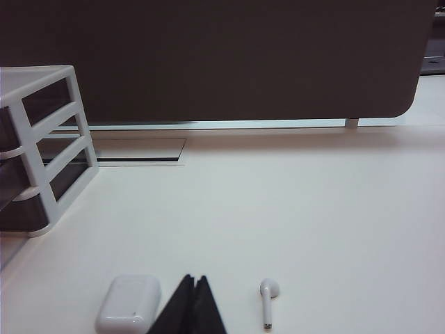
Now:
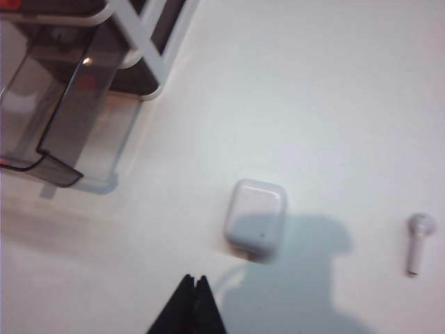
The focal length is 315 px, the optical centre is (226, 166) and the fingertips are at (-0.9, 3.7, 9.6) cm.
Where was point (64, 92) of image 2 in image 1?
out of view
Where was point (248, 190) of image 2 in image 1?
[122, 280]
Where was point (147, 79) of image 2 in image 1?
[38, 215]
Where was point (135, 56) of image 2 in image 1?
[33, 191]
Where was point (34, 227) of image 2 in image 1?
out of view
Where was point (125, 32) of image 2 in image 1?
[29, 171]
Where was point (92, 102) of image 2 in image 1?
out of view
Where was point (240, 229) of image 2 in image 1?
[113, 312]
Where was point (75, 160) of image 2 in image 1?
out of view
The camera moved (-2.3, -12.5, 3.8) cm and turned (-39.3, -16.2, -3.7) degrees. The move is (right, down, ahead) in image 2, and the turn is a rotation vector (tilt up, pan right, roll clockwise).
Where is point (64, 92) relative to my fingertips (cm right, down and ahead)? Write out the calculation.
In image 1: out of view, so can't triangulate
Depth by eye ≈ 22.4 cm
Right of the camera = (x - centre x) × depth / focal length = (64 - 226) × 22.4 / 315 = -11.5 cm
Down from the camera = (y - centre y) × depth / focal length = (92 - 166) × 22.4 / 315 = -5.3 cm
From the fingertips = (right, down, depth) - fingertips = (-11.5, -5.3, 22.4) - (-0.9, 3.7, 9.6) = (-10.6, -9.0, 12.8) cm
If I closed now, would that point be between the fingertips? no
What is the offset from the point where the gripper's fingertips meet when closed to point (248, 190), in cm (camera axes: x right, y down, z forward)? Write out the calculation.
In image 1: (122, 280)
Lens distortion: small
Corrected for the turn = (122, 280) rotated by (39.3, 16.2, 3.7) degrees = (218, 50)
Parallax in y = 50 - 190 = -140 px
Pixels from centre = 50 - 166 = -116 px
Depth = (focal length × move down - pixels from centre × move ahead) / parallax = (315 × (-12.5) - (-116) × 3.8) / (-140) = (-3937.5 - (-440.8)) / (-140) = -3496.7 / (-140) = 25.0 cm
Right of the camera = (x - centre x) × depth / focal length = (248 - 226) × 25.0 / 315 = 1.7 cm
Down from the camera = (y - centre y) × depth / focal length = (190 - 166) × 25.0 / 315 = 1.9 cm
From the fingertips = (right, down, depth) - fingertips = (1.7, 1.9, 25.0) - (-0.9, 3.7, 9.6) = (2.6, -1.8, 15.4) cm
If I closed now, would that point be between the fingertips? no
